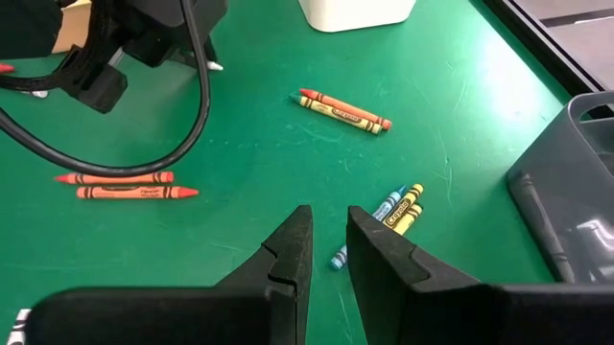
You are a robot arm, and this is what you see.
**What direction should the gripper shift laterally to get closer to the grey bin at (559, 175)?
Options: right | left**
right

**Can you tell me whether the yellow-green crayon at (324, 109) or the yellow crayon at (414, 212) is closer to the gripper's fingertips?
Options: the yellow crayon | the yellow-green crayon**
the yellow crayon

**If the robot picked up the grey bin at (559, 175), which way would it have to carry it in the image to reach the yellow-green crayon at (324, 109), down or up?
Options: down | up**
up

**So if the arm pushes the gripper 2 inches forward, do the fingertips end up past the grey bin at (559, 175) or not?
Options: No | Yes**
No

